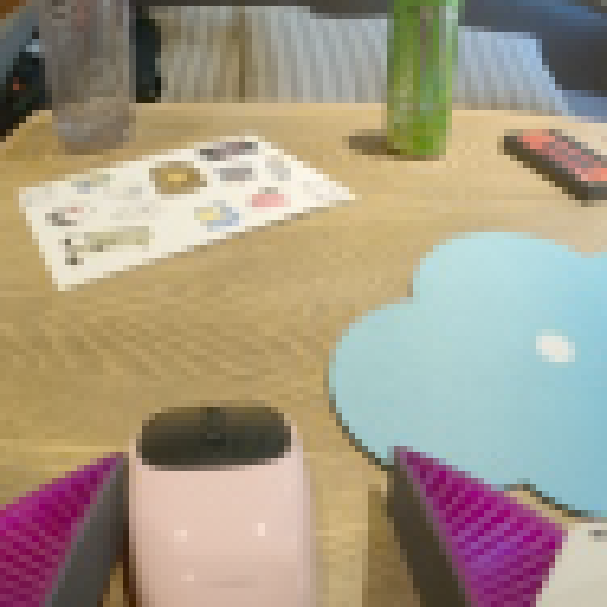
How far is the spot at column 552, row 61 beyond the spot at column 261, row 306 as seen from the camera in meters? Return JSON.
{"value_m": 1.076}
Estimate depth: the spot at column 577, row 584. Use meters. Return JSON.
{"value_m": 0.085}
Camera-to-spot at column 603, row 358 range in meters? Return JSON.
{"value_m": 0.264}
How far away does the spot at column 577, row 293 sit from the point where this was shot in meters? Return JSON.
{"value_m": 0.310}
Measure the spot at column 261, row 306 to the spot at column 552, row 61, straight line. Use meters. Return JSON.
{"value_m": 1.460}
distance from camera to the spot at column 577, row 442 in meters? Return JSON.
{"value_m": 0.221}
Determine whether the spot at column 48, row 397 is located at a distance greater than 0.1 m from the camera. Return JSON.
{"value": true}
